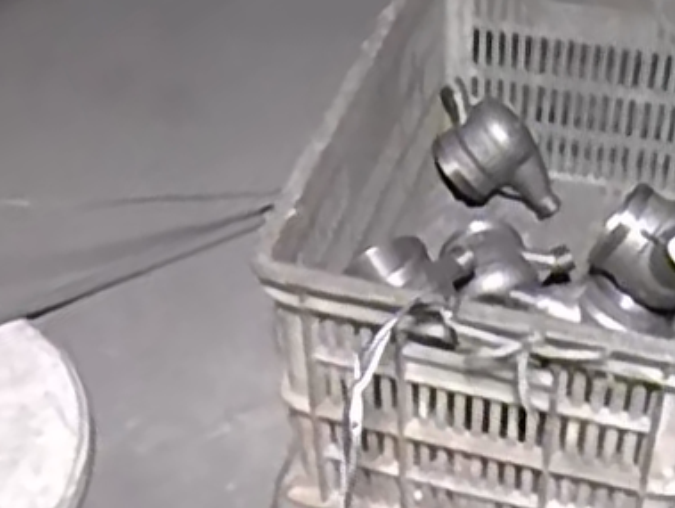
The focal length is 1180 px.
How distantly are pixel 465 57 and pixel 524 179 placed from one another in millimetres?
131

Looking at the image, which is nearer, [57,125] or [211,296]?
[211,296]

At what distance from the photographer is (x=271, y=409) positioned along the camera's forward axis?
1003 millimetres

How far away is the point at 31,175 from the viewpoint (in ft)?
4.783

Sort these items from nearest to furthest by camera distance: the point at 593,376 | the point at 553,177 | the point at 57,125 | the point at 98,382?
the point at 593,376
the point at 98,382
the point at 553,177
the point at 57,125

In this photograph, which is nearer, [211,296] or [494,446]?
[494,446]

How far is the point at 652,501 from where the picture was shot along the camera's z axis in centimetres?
80.5

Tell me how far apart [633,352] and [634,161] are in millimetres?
470

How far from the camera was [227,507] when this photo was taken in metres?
0.939

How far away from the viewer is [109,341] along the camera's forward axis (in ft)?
3.587

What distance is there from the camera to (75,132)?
147.5 centimetres

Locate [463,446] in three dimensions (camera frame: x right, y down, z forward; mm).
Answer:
(90, 136, 835)

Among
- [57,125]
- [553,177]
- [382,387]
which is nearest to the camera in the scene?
[382,387]

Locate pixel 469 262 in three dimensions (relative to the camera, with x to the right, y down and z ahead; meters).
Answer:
(0.107, 0.007, 0.951)

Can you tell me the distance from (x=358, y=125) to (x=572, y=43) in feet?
0.910

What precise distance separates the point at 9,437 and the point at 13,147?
1.942 ft

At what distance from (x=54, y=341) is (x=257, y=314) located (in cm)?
18.7

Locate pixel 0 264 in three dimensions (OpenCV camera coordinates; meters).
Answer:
(-0.326, 0.010, 1.156)

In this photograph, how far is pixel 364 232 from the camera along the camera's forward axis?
0.980 metres

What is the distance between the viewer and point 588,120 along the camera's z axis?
1.126 metres

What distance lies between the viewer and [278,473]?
37.51 inches

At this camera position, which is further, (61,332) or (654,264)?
(61,332)

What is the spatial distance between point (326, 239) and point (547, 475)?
235 millimetres
